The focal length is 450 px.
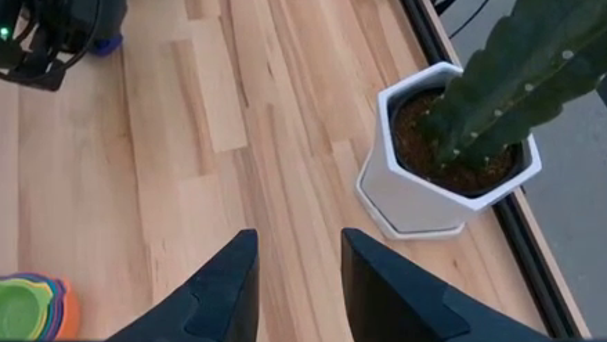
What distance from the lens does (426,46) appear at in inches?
24.03

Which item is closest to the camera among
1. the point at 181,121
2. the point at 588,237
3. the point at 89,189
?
the point at 89,189

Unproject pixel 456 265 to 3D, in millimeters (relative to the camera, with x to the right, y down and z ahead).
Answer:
(164, 102, 501)

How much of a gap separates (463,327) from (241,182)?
0.465 metres

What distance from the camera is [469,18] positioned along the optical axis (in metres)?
1.805

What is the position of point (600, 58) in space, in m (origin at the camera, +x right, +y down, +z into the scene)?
(0.165, -0.062, 0.264)

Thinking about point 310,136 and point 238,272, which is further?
point 310,136

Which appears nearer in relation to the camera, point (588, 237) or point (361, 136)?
point (361, 136)

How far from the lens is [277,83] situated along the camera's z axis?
0.577m

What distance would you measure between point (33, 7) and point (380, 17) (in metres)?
0.436

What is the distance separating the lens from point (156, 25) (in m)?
0.600

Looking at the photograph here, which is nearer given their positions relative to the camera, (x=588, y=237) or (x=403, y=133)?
(x=403, y=133)

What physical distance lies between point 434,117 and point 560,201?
1.350m

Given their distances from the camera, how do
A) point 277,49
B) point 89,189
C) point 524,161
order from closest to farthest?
1. point 524,161
2. point 89,189
3. point 277,49

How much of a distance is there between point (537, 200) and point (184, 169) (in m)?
1.342

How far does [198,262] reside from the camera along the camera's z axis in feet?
1.565

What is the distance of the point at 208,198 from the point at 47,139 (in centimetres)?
21.5

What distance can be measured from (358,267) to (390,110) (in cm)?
33.9

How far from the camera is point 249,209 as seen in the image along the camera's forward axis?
1.659 ft

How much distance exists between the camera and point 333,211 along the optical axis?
51.4cm

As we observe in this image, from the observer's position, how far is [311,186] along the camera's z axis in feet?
1.720

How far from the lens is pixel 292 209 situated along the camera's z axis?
1.674 feet

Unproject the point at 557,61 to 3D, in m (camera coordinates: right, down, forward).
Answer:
(0.145, -0.063, 0.270)
